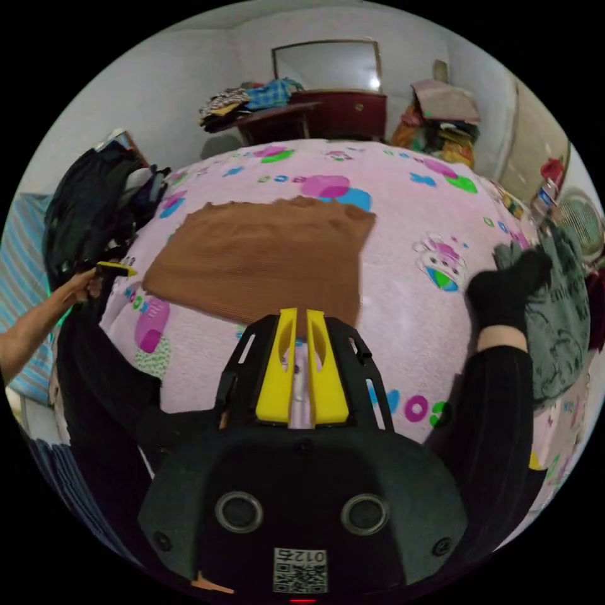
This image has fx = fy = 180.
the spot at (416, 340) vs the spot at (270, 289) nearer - the spot at (416, 340)
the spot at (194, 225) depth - 50.6 centimetres
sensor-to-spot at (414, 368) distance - 25.4 centimetres
